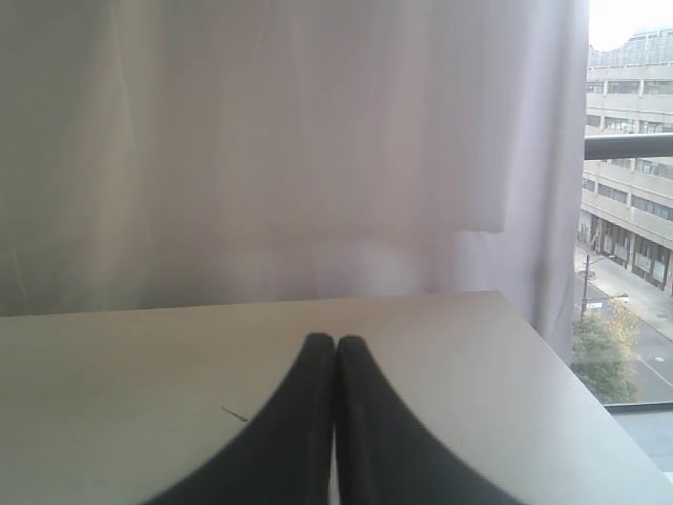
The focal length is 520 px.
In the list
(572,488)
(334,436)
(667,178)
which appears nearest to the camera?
(334,436)

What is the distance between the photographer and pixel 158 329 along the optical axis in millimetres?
671

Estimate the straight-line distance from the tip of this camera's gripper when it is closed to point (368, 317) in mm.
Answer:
561

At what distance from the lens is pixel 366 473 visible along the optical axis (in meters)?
0.066

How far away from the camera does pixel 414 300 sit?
2.354 ft

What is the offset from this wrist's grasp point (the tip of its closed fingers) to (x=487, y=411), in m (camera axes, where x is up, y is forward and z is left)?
(-0.134, 0.353, -0.139)

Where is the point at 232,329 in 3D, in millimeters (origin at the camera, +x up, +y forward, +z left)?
(-127, 657, 129)

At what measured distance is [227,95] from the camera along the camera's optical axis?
0.679 meters

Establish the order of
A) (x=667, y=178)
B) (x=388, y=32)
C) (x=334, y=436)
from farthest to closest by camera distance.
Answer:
1. (x=667, y=178)
2. (x=388, y=32)
3. (x=334, y=436)

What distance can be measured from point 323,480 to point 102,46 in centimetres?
71.2

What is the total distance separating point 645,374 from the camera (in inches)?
64.67

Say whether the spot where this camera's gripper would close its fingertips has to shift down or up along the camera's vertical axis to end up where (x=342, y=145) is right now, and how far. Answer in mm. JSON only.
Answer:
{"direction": "up", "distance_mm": 145}

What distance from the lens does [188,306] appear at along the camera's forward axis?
2.509 feet

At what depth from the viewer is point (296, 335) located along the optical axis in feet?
2.084

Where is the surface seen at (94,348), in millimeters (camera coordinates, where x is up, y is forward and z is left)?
(-144, 629, 290)

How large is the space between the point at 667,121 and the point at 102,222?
1249mm

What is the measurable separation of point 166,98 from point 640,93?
1.088 metres

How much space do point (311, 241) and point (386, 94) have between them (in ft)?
0.744

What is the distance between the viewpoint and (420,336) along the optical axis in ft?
2.023

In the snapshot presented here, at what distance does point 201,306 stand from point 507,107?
1.637 feet

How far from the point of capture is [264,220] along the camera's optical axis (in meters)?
0.729

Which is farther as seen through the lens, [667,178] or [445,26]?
[667,178]

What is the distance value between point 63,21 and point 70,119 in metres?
0.120

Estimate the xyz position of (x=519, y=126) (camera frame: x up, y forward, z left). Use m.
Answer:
(0.137, 0.698, -0.248)

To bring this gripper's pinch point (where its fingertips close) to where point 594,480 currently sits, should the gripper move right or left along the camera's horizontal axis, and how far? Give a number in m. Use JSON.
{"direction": "right", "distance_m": 0.193}

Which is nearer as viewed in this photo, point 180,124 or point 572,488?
point 572,488

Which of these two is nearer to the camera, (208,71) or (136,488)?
(136,488)
